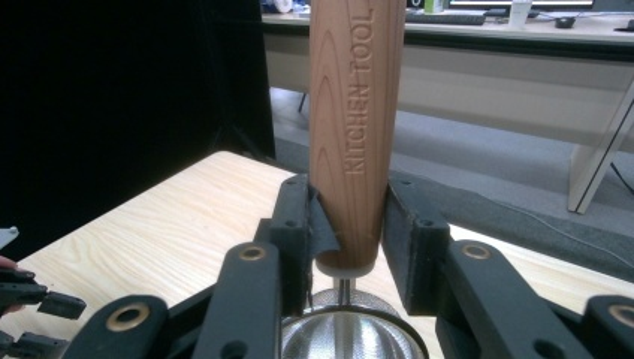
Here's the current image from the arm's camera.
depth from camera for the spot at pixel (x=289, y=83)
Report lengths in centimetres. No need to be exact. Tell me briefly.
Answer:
Roughly 178 cm.
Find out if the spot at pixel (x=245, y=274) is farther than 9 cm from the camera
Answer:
No
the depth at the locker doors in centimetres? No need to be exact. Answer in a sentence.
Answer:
I can't spot any locker doors.
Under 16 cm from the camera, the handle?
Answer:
Yes
